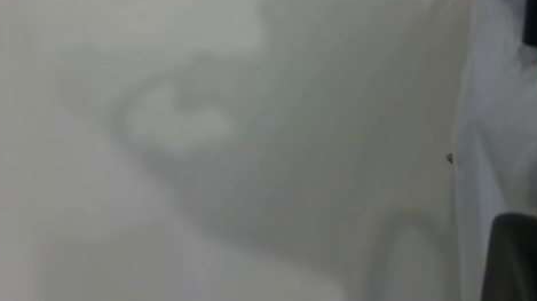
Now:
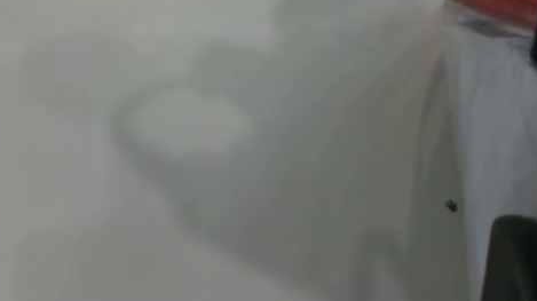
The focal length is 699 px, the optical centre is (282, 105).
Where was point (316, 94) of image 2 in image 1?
[301, 60]
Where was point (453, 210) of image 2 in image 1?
[452, 162]
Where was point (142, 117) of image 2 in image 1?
[127, 99]
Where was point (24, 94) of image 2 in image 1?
[7, 88]
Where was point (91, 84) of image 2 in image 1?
[72, 71]
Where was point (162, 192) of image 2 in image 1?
[152, 173]
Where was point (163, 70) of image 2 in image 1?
[144, 50]
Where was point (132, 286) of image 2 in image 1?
[129, 268]
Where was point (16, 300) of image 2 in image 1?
[15, 292]
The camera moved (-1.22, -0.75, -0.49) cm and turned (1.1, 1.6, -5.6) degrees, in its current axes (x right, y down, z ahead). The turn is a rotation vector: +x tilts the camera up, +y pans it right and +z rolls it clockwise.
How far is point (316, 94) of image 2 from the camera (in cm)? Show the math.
In image 1: (301, 60)
Lens distortion: small
Without the rotation = (301, 60) rotated by (-1.1, -1.6, 5.6) degrees = (285, 75)
Shift in x = 285 - 316 = -31 px
Pixels from centre = 285 - 282 = 3 px
Depth = (focal length * move right - pixels from centre * move ahead) / shift = (699 * (-1.22) - 3 * (-0.49)) / (-31) = (-852.78 - (-1.47)) / (-31) = -851.31 / (-31) = 27.5 cm
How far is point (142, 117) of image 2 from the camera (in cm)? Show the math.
In image 1: (127, 99)
Lens distortion: small
Without the rotation = (127, 99) rotated by (-1.1, -1.6, 5.6) degrees = (107, 96)
Shift in x = 107 - 142 = -35 px
Pixels from centre = 107 - 282 = -175 px
Depth = (focal length * move right - pixels from centre * move ahead) / shift = (699 * (-1.22) - (-175) * (-0.49)) / (-35) = (-852.78 - 85.75) / (-35) = -938.53 / (-35) = 26.8 cm
